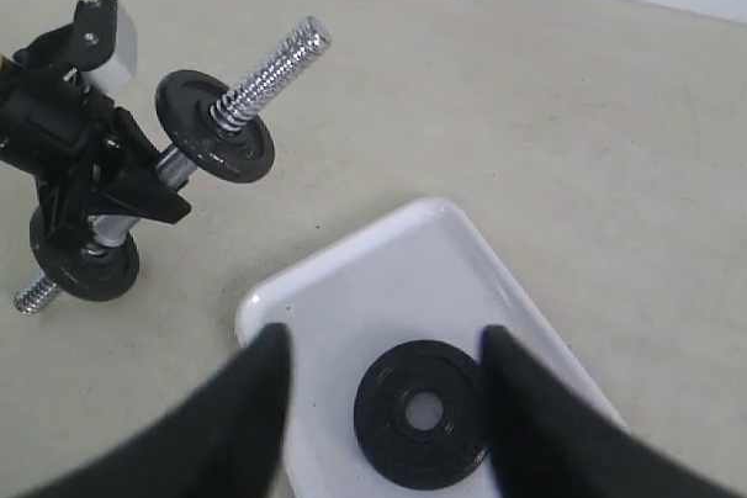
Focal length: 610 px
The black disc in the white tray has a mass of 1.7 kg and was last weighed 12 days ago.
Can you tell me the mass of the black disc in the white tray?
The black disc in the white tray has a mass of 1.7 kg.
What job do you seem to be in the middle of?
I seem to be putting weight plates on a dumbbell bar or taking them off.
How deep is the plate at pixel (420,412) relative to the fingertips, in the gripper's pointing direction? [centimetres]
22.9 centimetres
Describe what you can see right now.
A black gripper at the upper left holds a threaded metal dumbbell bar with black discs on it, while another black disc lies in a white tray between my blurry fingers.
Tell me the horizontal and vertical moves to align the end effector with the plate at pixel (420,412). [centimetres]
right: 2.2 centimetres, down: 19.9 centimetres
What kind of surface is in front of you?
It's a plain, pale beige surface.
